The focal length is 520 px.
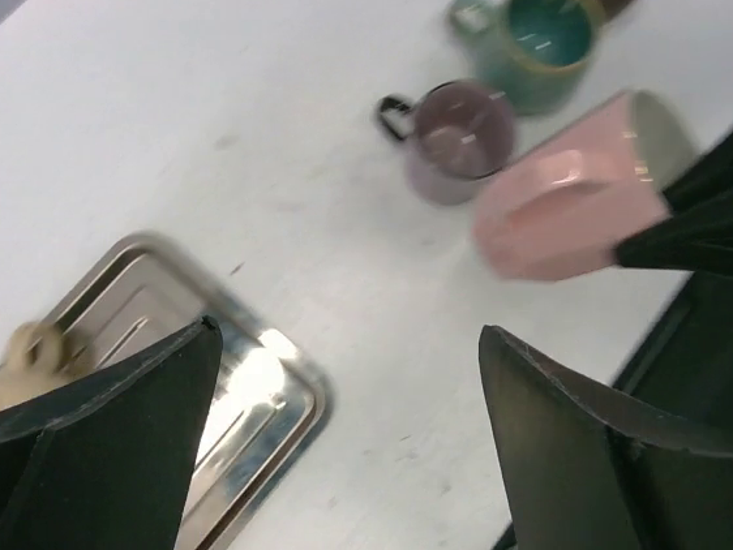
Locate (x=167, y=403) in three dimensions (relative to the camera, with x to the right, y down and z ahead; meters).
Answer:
(-0.044, 0.029, 0.113)

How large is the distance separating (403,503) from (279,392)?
0.494 feet

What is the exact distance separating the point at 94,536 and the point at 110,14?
1.895 ft

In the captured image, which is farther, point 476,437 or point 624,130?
point 476,437

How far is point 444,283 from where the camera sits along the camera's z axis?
1.622 ft

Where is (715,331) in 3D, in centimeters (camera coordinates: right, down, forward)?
(34.2, 5.6, 49.9)

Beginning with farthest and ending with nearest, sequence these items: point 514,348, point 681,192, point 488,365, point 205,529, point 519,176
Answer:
1. point 205,529
2. point 519,176
3. point 681,192
4. point 488,365
5. point 514,348

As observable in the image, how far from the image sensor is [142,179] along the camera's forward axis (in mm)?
495

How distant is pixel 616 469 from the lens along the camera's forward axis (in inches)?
2.64

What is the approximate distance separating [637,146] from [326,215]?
1.034 feet

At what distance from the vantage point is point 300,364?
47.1 cm

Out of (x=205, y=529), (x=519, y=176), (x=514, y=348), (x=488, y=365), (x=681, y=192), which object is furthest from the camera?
(x=205, y=529)

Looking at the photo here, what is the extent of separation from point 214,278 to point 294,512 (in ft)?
0.741

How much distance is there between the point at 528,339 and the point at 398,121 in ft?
0.790

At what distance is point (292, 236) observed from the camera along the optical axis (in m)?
0.494

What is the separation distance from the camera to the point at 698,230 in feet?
0.691

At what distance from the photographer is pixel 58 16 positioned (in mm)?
517

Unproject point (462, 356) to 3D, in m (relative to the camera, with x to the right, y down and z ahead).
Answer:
(0.090, 0.077, 0.485)

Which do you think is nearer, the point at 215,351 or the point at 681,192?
the point at 215,351

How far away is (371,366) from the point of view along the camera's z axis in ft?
1.572

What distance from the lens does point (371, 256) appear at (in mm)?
495

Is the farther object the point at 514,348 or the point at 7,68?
the point at 7,68

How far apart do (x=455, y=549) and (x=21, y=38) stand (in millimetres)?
651
